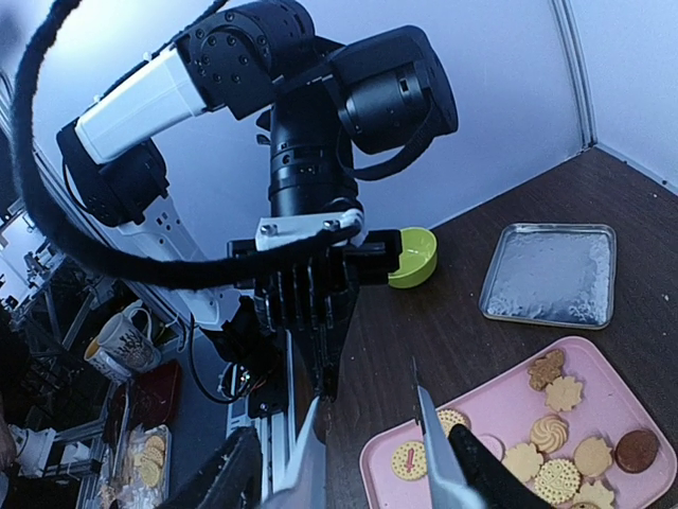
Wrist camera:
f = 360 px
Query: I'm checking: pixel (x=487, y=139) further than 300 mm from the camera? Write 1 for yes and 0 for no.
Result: 1
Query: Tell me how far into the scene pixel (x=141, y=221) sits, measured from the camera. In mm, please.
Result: 351
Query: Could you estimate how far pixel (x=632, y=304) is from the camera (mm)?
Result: 350
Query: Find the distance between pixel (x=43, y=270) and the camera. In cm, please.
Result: 282.2
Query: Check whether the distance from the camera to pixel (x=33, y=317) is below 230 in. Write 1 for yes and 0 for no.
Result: 1
